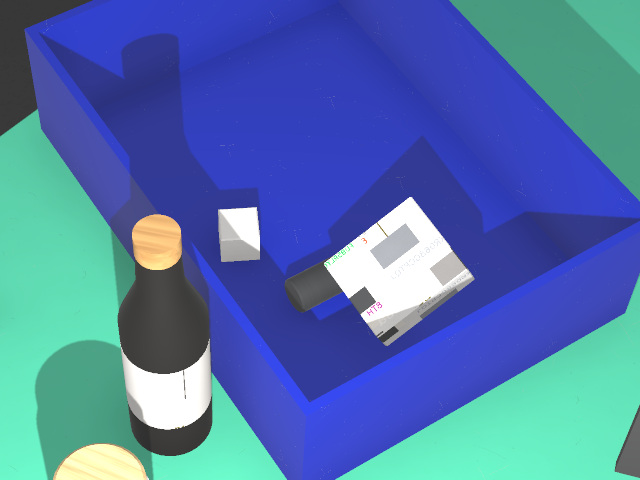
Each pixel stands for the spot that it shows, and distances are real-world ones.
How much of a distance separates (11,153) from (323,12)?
1.005 feet

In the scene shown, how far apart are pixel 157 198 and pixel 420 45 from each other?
30.2cm

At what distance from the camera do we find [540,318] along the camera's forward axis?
3.627 ft

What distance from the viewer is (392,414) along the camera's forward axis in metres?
1.077

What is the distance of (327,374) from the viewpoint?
115.1 centimetres

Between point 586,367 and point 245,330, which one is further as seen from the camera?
point 586,367

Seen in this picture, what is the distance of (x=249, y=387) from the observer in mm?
1081

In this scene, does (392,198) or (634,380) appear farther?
(392,198)

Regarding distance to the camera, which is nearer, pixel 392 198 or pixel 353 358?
pixel 353 358

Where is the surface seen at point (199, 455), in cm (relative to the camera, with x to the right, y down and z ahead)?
(-8.7, 15.5, 111.1)

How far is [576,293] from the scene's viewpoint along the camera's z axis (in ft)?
3.642

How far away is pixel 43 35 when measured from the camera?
119.2 cm

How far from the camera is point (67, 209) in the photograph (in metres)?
1.235

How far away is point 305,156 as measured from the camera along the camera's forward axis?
127.3cm

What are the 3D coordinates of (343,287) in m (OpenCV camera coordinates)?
(0.017, 0.035, 1.138)

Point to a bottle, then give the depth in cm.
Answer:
(165, 345), 99.3 cm

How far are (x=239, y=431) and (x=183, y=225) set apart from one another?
0.190 meters

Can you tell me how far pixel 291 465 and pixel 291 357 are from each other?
0.353ft
